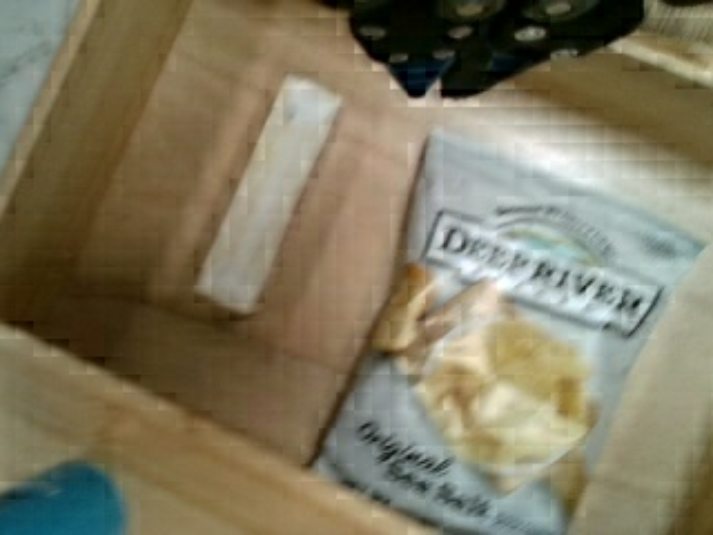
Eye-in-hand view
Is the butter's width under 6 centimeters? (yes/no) yes
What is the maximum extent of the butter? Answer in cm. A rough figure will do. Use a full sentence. The span of the butter along its longest direction is 12 centimeters.
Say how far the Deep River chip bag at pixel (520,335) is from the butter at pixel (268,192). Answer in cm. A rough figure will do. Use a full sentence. The butter lies at a distance from the Deep River chip bag of about 13 centimeters.
